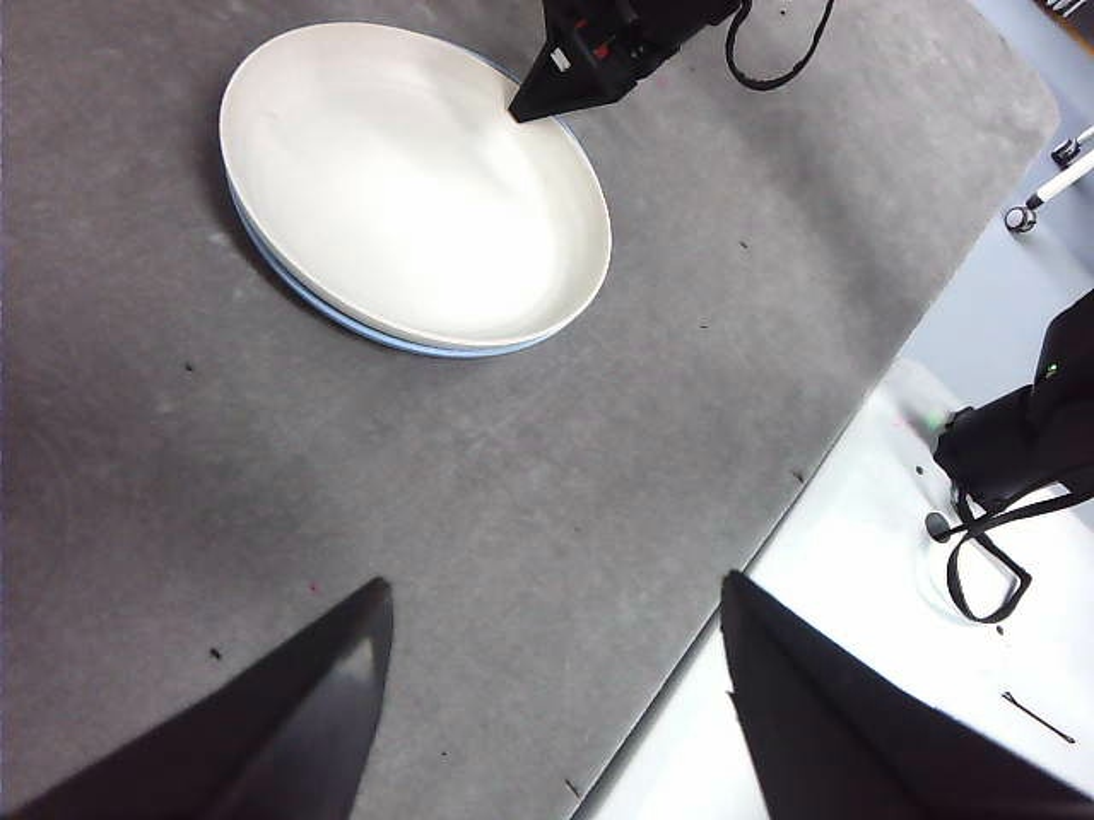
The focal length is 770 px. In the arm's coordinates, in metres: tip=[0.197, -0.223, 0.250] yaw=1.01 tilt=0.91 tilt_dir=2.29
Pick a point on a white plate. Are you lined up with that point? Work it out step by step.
White plate: at (447, 222)
Spot straight below the gripper: (361, 744)
Gap right in the picture: about 0.012 m
Gap up in the picture: about 0.260 m
Picture right, in the arm's axes = (cos(yaw), sin(yaw)) = (cos(1.01), sin(1.01)) = (0.532, 0.847)
Picture up, in the arm's axes = (-sin(yaw), cos(yaw)) = (-0.847, 0.532)
Move = gap right * picture right + gap up * picture up = 0.012 * (0.532, 0.847) + 0.260 * (-0.847, 0.532) = (-0.214, 0.148) m
Target = tip + move = (0.197, -0.223) + (-0.214, 0.148) = (-0.017, -0.075) m
Length of the move = sqrt((-0.214)^2 + 0.148^2) = 0.260 m
Lined up (within 0.02 m)? 0.260 >= 0.02, so no
